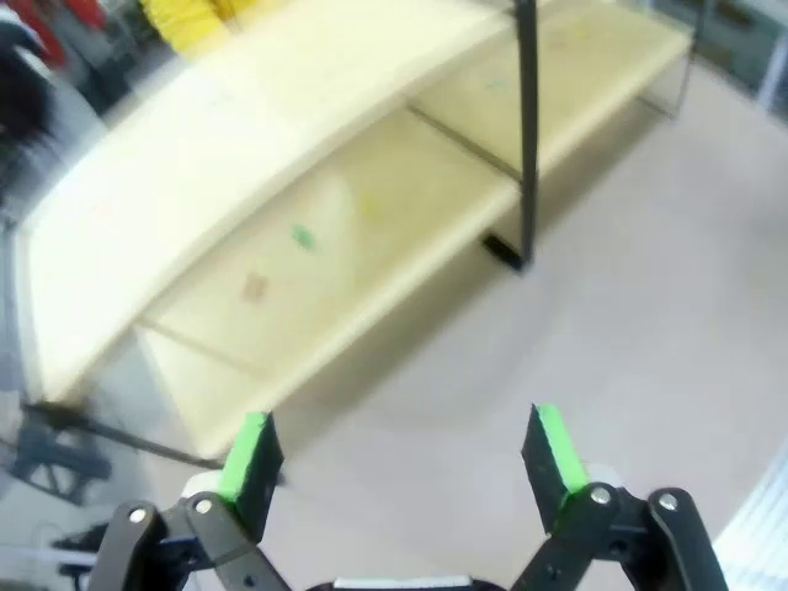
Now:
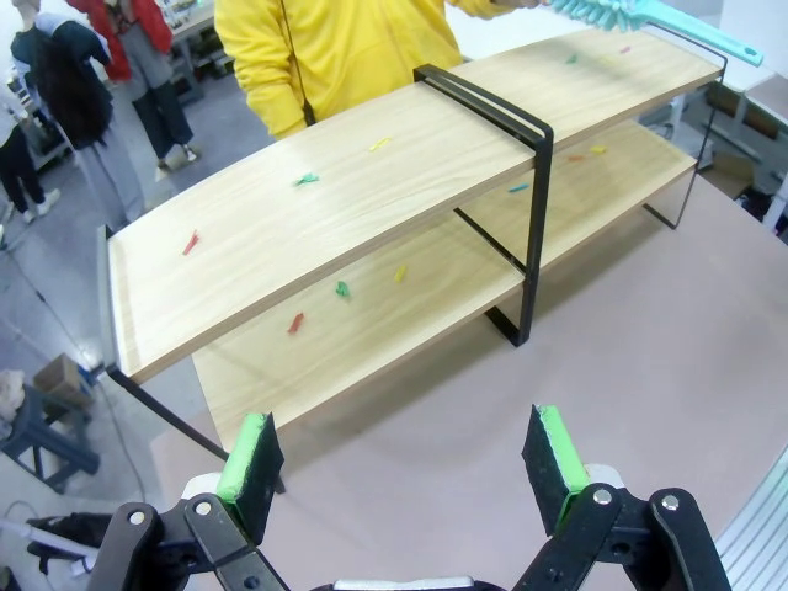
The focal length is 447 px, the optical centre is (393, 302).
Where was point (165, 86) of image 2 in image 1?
[108, 64]
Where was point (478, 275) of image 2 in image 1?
[463, 193]
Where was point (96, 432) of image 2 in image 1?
hidden
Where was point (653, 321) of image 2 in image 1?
[670, 224]
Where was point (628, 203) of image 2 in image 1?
[627, 90]
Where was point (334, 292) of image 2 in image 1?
[294, 243]
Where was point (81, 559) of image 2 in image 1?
hidden
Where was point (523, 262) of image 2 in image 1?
[517, 166]
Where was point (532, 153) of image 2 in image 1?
[513, 21]
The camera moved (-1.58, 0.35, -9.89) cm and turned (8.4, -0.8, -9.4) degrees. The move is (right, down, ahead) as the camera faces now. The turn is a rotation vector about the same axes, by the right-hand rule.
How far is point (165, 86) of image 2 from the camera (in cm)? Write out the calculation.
In image 1: (108, 64)
Lens distortion: too large to triangulate
Estimated depth ≈ 237.0 cm
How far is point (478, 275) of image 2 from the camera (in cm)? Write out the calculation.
In image 1: (463, 193)
Lens distortion: small
Without the rotation = (463, 193) rotated by (-8.4, 0.8, 9.4) degrees = (479, 273)
Parallax in y = 273 − 275 = -2 px, too small to triangulate
Estimated depth ≈ 53.4 cm
